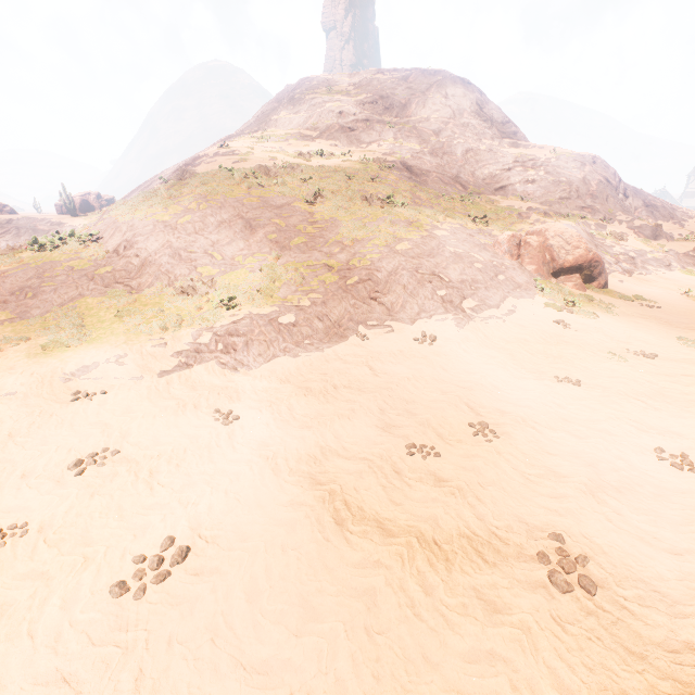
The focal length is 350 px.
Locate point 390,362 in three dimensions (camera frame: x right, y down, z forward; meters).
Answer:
(1.22, 0.42, 9.85)

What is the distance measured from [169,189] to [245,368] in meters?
11.8

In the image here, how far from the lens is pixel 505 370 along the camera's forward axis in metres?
9.49

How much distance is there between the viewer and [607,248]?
2280 centimetres

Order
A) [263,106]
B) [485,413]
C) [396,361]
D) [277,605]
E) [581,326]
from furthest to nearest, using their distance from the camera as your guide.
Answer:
[263,106] > [581,326] > [396,361] > [485,413] > [277,605]

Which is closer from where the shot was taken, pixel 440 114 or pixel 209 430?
pixel 209 430

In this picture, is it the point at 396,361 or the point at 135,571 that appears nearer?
the point at 135,571

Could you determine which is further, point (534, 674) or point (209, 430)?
point (209, 430)

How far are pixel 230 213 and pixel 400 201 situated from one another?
378 inches

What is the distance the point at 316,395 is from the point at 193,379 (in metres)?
3.13

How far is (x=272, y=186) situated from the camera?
16984 mm

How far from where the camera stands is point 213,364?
9.13 meters

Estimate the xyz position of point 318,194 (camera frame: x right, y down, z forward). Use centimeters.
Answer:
(-136, -723, 1647)

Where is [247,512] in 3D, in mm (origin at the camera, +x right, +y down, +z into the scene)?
(-1436, 2352, 4969)

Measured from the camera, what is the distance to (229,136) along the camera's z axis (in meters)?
51.6

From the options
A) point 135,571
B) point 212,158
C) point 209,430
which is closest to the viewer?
point 135,571

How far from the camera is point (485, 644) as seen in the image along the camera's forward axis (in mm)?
3434

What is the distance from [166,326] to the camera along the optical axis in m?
9.75

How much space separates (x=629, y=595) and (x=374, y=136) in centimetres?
3944

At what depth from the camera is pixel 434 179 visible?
30.5 meters

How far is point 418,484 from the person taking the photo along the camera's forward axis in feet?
17.9

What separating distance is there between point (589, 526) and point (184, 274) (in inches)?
490

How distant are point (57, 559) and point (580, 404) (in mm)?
9565
